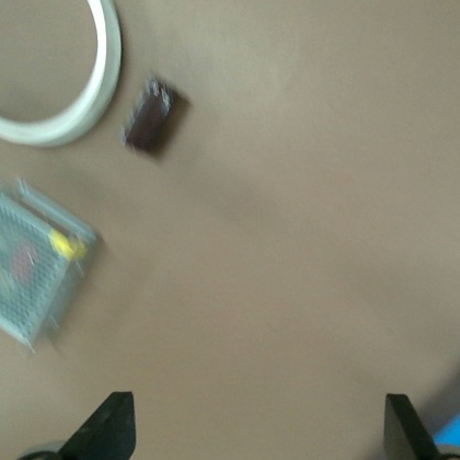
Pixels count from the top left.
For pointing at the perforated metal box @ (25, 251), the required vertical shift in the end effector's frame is up.
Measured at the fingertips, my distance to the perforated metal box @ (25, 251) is 316 mm.
